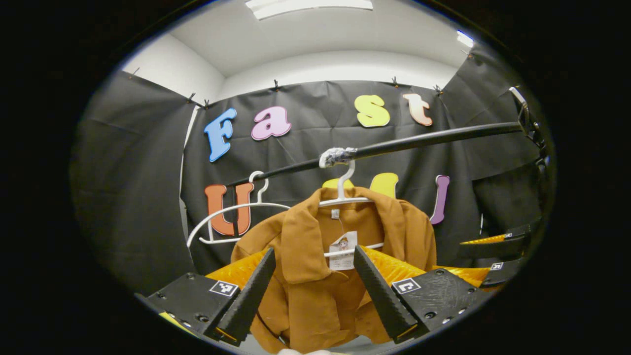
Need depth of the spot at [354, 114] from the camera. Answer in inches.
27.8 in, roughly.
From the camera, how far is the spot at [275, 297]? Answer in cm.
Close to 18.6 cm.
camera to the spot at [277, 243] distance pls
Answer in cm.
Estimated at 20.9 cm.
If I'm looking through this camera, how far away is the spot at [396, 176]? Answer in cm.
The depth is 62.0 cm.
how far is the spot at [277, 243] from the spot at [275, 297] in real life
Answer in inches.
Just about 4.6 in.
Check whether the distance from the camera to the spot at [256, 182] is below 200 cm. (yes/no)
Yes
